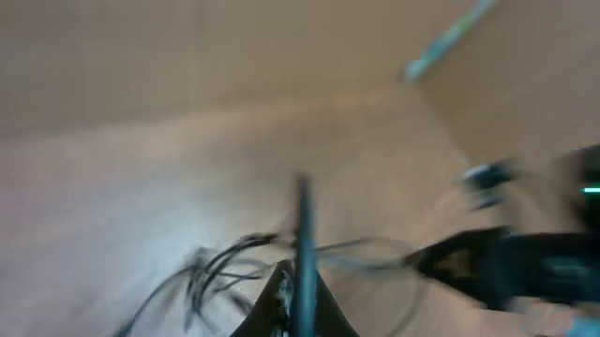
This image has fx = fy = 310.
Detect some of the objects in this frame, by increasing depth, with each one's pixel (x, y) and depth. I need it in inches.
- black cable: [258, 274]; 19.6 in
- black cable: [268, 239]; 21.0 in
- black cable: [268, 238]; 21.0 in
- black cable: [323, 251]; 22.4 in

